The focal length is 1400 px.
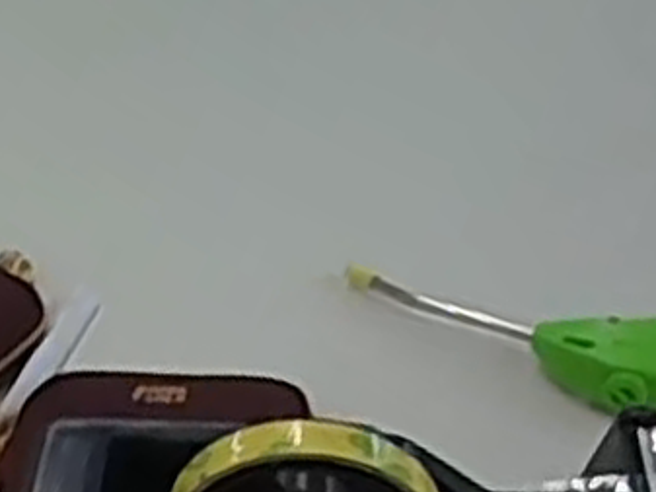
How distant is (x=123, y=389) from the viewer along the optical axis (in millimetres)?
535

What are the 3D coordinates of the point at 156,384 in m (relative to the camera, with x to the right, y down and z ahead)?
(-0.066, 0.054, 0.539)

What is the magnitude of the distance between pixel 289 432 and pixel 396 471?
0.033 m

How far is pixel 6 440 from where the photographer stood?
1.754ft

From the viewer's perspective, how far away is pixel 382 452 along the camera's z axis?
0.398 metres

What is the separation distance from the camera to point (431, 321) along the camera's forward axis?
59.0cm

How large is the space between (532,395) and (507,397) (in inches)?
0.43

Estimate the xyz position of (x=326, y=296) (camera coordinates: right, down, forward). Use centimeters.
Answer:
(-0.1, 2.2, 60.6)

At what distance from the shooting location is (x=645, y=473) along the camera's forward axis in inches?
16.17

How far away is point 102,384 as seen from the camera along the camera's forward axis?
544mm

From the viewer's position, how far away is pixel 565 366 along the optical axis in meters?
0.554

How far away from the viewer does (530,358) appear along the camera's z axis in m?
0.568

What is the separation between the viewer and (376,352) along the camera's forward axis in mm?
597

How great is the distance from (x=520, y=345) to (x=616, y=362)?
4.4cm

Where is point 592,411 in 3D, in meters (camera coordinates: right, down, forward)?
(0.104, 0.065, 0.558)
